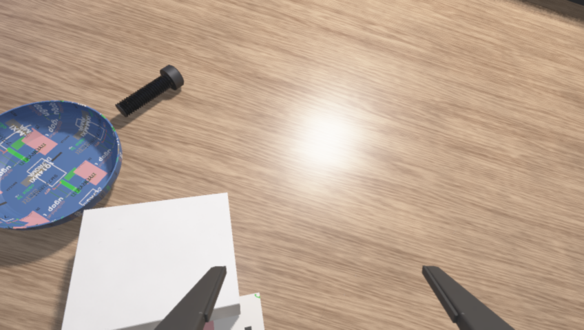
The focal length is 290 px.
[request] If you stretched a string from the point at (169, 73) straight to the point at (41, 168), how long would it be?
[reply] 14.2 cm
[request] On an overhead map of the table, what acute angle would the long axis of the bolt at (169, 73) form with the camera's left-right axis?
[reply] 51 deg
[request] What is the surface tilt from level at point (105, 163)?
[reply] 0 deg
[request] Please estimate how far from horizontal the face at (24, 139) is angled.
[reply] 39 deg
